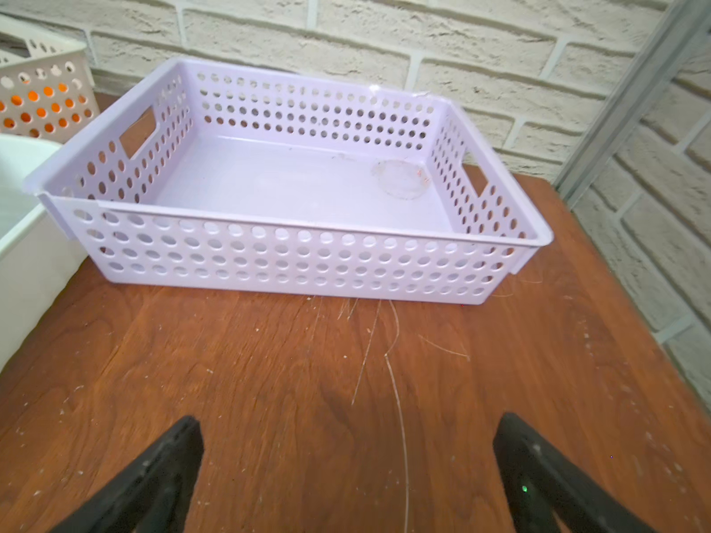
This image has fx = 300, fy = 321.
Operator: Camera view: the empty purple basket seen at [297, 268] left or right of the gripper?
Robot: Confirmed: left.
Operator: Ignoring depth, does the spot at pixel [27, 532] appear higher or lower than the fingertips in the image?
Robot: The spot at pixel [27, 532] is lower in the image.
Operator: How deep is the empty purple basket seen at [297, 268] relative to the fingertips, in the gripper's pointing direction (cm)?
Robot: 11.4 centimetres more.
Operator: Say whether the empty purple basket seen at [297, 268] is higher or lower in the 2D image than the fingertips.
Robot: The empty purple basket seen at [297, 268] is higher in the 2D image.
